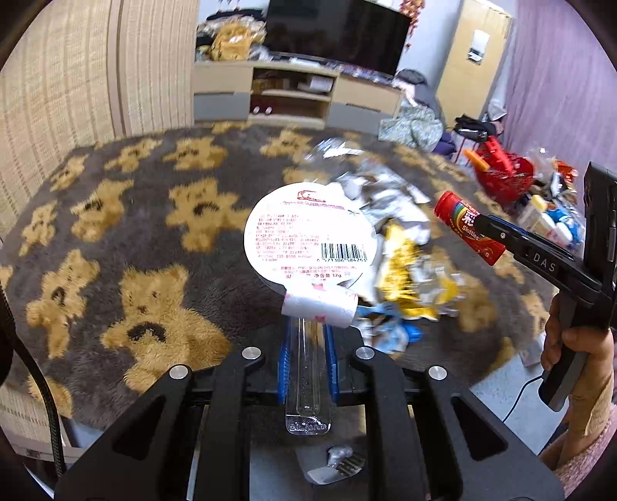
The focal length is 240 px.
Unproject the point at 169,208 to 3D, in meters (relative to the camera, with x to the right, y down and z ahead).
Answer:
(-0.171, -0.049, 0.253)

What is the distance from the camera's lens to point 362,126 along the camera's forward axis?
4.785 ft

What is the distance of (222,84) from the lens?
1.106 metres

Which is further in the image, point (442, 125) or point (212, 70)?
point (442, 125)

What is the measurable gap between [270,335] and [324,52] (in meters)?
1.900

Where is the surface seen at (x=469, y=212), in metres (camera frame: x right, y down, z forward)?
(0.158, -0.035, 0.193)

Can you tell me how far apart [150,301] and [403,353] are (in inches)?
9.15

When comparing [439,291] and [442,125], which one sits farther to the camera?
[442,125]

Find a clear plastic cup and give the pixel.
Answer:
(307,370)

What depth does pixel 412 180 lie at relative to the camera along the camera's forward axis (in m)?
0.415

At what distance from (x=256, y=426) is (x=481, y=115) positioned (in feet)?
7.426

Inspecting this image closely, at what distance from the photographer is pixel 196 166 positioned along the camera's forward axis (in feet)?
1.049

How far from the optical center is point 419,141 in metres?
1.348

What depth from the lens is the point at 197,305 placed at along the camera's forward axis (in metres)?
0.184

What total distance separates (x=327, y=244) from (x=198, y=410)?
95 millimetres

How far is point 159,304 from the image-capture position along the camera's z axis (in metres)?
0.175

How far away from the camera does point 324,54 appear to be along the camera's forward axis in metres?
1.308

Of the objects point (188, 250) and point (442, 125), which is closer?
point (188, 250)

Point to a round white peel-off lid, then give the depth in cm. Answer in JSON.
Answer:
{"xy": [311, 243], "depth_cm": 11.9}
